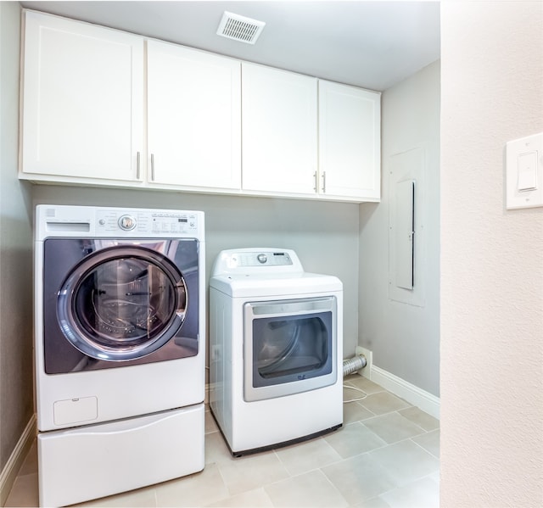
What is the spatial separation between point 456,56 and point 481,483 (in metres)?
0.93

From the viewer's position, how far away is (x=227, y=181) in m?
2.02

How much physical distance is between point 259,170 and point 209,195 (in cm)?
45

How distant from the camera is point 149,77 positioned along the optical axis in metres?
1.81

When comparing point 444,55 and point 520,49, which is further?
point 444,55

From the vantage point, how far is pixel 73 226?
4.49ft

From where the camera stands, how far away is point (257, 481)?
1.53m

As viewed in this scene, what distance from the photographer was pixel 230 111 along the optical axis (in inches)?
79.2

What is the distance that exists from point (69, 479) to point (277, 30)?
8.01ft

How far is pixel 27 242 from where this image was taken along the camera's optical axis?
70.5 inches

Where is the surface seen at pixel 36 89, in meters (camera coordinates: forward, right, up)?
(1.60, -1.18, 0.83)

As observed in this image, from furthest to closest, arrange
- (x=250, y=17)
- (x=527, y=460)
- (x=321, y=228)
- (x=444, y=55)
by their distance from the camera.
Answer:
(x=321, y=228) → (x=250, y=17) → (x=444, y=55) → (x=527, y=460)

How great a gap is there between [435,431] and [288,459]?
0.94 m

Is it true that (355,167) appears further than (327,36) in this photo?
Yes

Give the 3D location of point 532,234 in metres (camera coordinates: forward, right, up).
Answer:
(0.58, 0.47, 0.04)

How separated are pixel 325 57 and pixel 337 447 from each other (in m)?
2.38

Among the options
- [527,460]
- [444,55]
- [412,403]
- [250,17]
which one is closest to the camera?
[527,460]

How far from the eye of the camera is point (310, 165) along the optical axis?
225cm

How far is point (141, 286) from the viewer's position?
1532 millimetres

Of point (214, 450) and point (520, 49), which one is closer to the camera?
point (520, 49)

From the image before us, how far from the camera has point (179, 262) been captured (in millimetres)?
1509

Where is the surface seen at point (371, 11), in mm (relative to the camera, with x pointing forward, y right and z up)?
(1643, 515, 1253)

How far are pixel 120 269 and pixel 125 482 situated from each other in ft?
3.16
